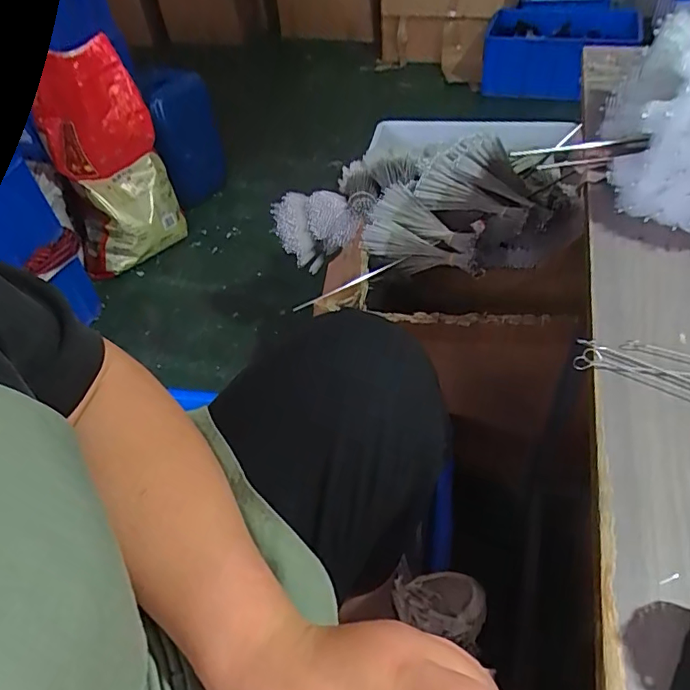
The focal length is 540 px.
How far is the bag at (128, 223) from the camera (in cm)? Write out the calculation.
Edge pixels: (84, 255), (186, 219)
True size: about 31.1 cm
Size in the image = sqrt((186 - 84)^2 + (255 - 219)^2) = 108 px
Distance from the camera = focal length * true size / size in the image = 540 * 31.1 / 108 = 155.5 cm
